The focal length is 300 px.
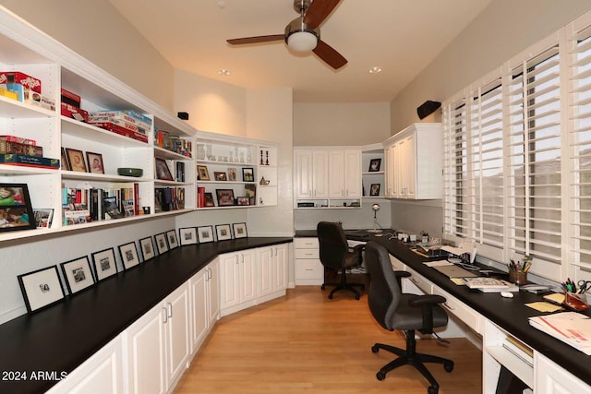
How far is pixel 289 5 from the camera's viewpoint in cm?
265

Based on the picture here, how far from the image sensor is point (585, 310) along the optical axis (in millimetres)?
1626

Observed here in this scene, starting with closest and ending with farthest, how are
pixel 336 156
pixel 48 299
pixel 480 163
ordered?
pixel 48 299 < pixel 480 163 < pixel 336 156

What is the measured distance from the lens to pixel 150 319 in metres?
1.92

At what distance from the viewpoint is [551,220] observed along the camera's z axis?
6.36 feet

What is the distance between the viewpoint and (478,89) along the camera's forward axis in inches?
109

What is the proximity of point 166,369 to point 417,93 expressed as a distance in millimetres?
4341

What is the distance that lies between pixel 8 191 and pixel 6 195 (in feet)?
0.08

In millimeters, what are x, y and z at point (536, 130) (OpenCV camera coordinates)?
(1660, -457, 2092)

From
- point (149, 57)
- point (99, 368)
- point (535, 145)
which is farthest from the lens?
point (149, 57)

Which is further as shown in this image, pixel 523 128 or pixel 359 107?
pixel 359 107

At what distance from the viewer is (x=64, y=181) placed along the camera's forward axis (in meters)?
2.04

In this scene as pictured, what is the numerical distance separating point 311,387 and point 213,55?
359 centimetres

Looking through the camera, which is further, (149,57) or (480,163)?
(149,57)

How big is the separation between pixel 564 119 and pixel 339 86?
126 inches

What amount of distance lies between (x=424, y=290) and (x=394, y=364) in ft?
2.15

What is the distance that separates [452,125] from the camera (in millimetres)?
3312

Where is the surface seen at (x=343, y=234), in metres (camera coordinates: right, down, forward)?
(0.65, 0.52, 4.15)

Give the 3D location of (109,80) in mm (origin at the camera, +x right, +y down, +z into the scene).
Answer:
(-1236, -773, 2021)

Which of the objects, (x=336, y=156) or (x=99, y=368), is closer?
(x=99, y=368)

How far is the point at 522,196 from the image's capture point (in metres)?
2.21

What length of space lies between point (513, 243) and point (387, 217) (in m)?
3.20

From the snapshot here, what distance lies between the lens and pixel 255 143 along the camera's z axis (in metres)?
4.47
